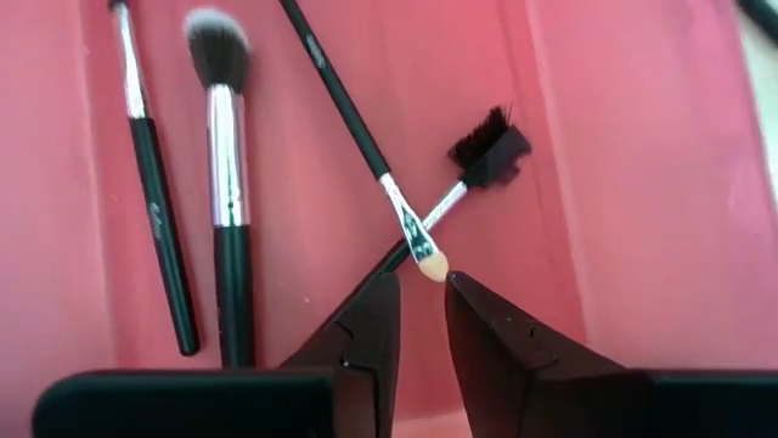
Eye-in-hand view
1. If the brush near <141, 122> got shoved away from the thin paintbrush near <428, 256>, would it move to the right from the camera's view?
no
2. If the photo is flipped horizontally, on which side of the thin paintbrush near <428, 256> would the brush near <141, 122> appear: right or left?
right
